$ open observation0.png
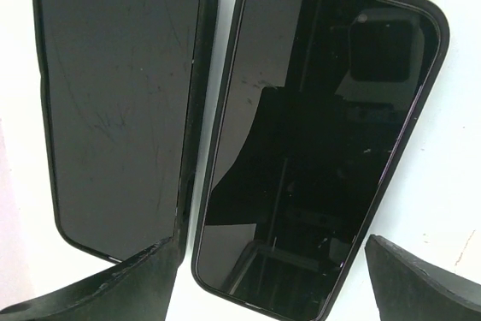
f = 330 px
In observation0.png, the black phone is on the right.
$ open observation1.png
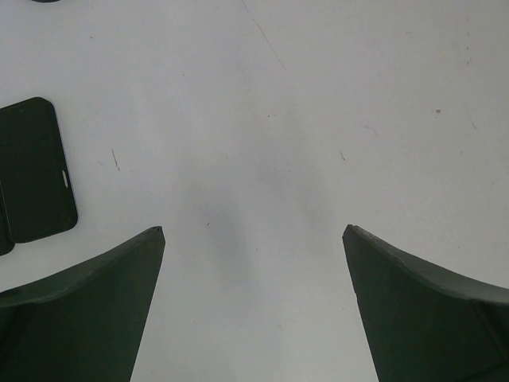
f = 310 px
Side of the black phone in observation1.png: left.
